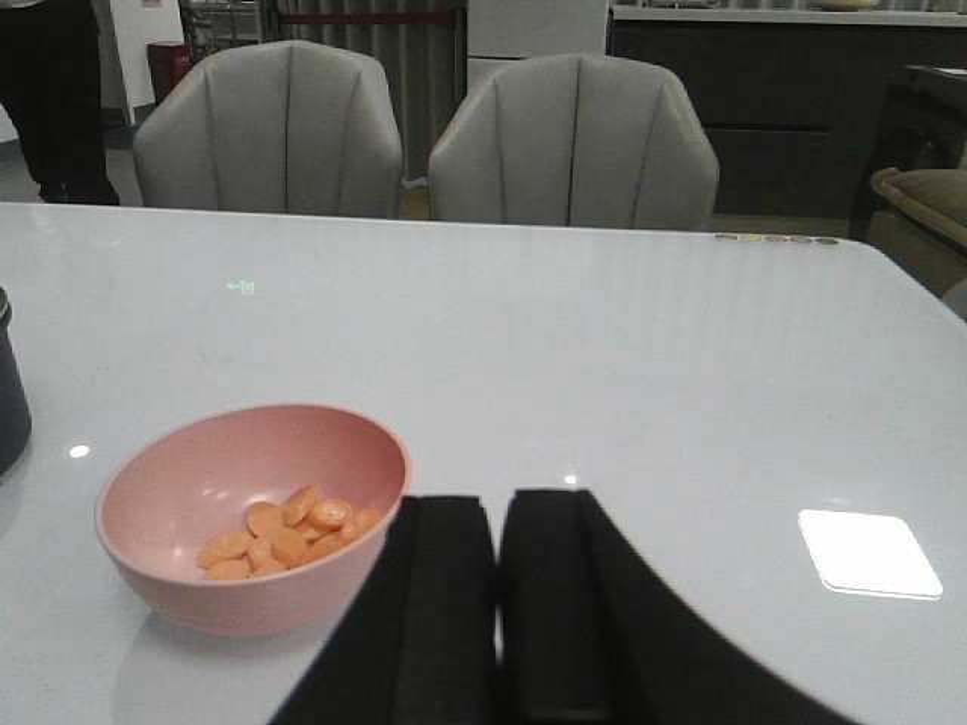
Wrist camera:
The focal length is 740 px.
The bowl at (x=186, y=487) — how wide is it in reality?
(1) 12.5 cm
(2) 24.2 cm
1
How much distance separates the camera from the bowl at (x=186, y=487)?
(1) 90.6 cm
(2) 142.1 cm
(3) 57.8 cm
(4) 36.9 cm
4
